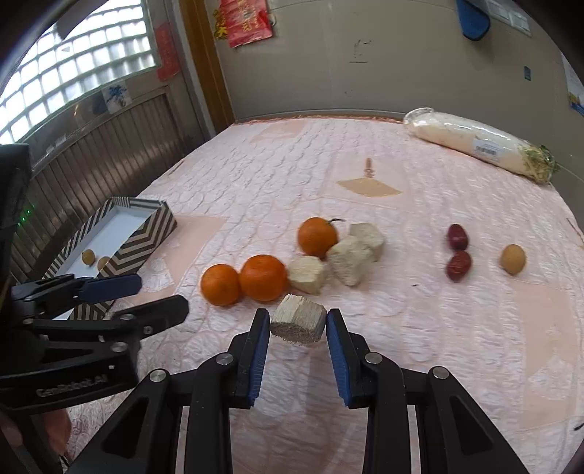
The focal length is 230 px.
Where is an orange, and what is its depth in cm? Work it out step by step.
Location: (262, 275)
Endpoints: (239, 278), (287, 278)
Apparent span = 287 − 239 = 48 px
True span ≈ 3.3 cm
Depth = focal length × true span / apparent span = 230 × 3.3 / 48 = 15.8 cm
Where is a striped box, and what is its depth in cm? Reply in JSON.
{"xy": [159, 224], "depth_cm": 22.6}
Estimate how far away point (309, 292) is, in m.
0.159
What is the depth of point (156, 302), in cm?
10.8
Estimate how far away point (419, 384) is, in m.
0.063
